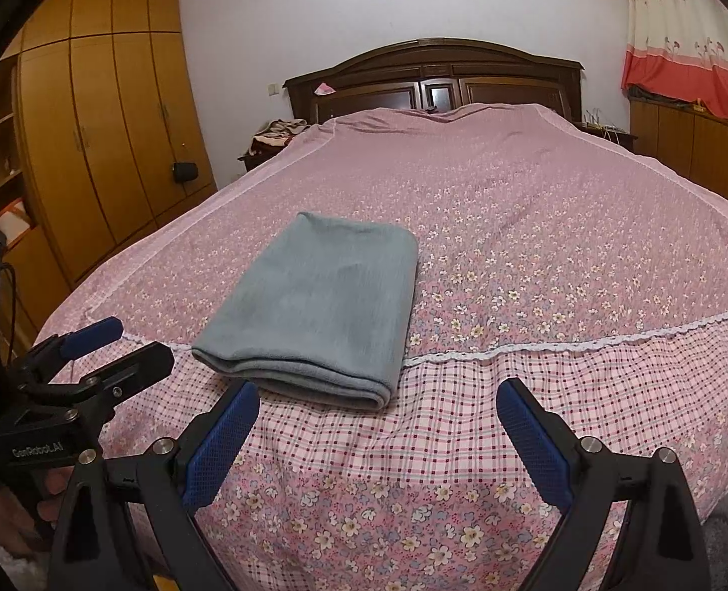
Identify whichever of point column 215, row 163 and point column 291, row 230 lies farther from the camera. Use a full sentence.
Between point column 215, row 163 and point column 291, row 230, the one lying at greater depth is point column 215, row 163.
Estimate how far from the lens point column 162, row 222 is. (Unit: centimeters) Use a full sentence.
The range from the camera to point column 162, row 222 is 210.6 cm.
Of the two, point column 577, row 379 and point column 230, row 75, which one is farther back? Use a full sentence.
In terms of distance to the camera, between point column 577, row 379 and point column 230, row 75 the larger belongs to point column 230, row 75.
Going by depth from the camera, is point column 598, row 352 the nearer one relative to point column 523, row 231?
Yep
